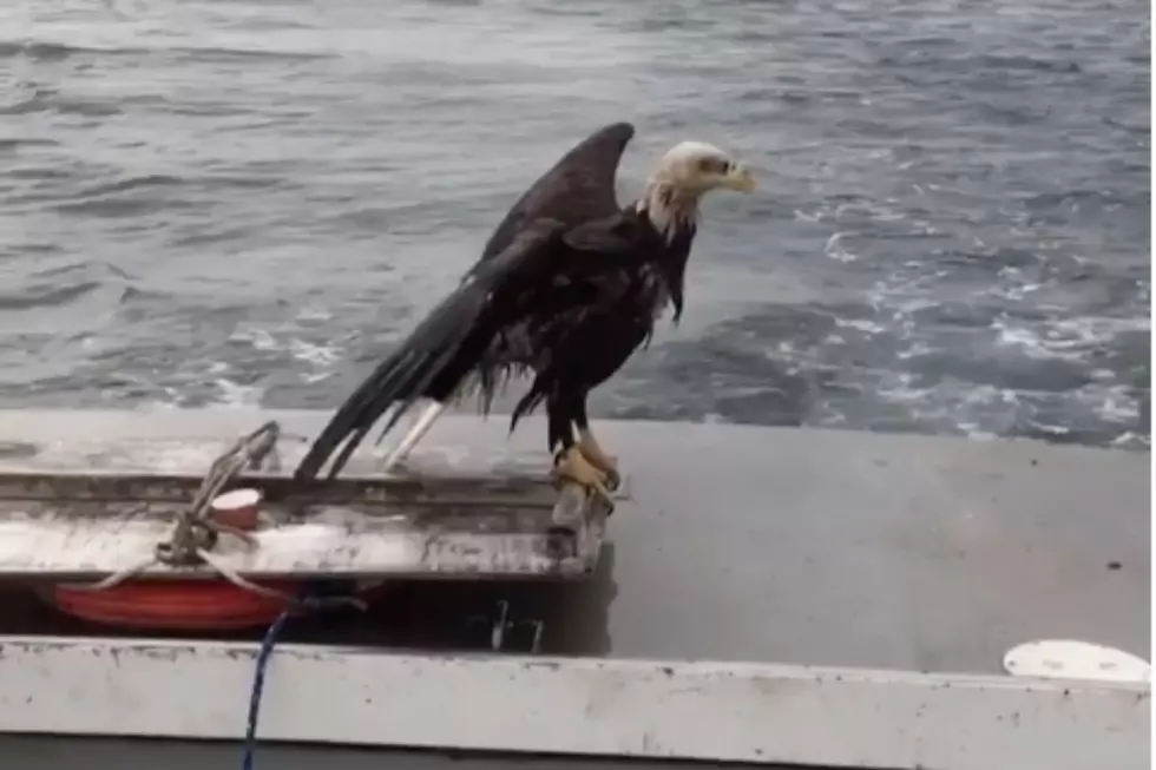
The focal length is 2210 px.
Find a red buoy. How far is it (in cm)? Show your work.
Position in the image: (175, 604)
Opposite edges: (50, 599), (286, 606)
Apparent size = sqrt((286 - 50)^2 + (606 - 599)^2) = 236 px
True size: about 35.0 cm
Depth = focal length * true size / apparent size = 2210 * 35.0 / 236 = 327.8 cm
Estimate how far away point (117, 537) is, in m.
3.385
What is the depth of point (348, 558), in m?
3.281
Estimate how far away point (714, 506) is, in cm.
386.8
